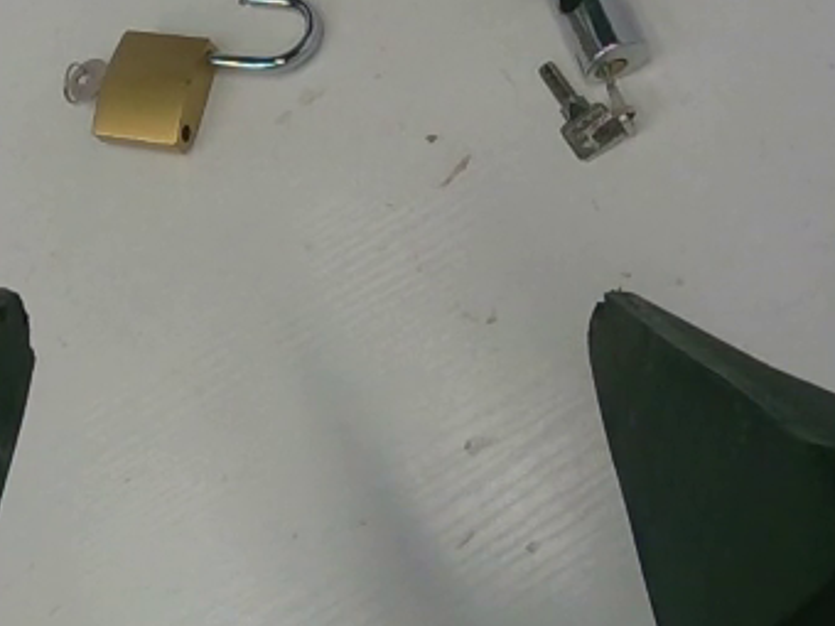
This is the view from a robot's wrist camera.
The remaining forward travel before the fingers are even with the brass padlock at (151, 89) is 0.194 m.
